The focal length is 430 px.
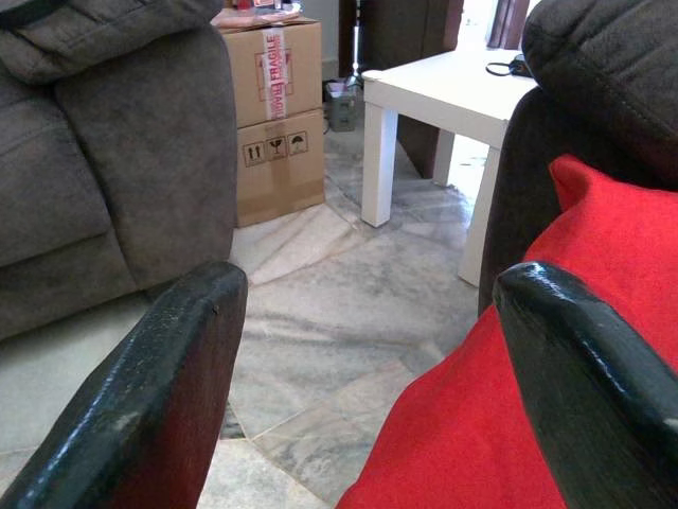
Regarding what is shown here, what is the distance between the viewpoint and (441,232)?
40.55 inches

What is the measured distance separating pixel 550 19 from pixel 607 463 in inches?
14.76

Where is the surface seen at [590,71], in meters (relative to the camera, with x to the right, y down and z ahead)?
(0.187, -0.138, 0.316)

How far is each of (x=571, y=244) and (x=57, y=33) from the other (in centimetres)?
57.0

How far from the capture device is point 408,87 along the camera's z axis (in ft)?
2.627

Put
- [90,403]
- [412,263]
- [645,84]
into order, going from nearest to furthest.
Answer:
[90,403] → [645,84] → [412,263]

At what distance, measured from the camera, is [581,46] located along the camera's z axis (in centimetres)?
31.8

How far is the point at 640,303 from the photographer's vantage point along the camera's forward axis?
25.3 centimetres

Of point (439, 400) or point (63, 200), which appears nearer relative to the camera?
point (439, 400)

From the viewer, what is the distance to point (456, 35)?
0.998 m

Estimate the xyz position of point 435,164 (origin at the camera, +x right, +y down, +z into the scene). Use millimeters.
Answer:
(263, -251, 1175)

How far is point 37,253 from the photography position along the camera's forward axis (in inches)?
24.24

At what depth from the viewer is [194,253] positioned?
0.771m

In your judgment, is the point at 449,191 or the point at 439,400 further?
the point at 449,191

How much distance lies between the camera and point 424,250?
38.66 inches

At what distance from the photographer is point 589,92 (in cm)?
32.1

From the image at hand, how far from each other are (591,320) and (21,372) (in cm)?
90.6

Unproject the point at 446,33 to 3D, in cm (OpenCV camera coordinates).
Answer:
(24.8, -52.0, 99.1)

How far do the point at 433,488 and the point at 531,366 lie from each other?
10.24 inches

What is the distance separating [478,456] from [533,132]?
0.291 meters

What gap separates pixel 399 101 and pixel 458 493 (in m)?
0.704

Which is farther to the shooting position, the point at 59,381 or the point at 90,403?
the point at 59,381

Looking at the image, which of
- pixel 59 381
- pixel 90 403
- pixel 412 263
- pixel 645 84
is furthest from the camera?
pixel 412 263
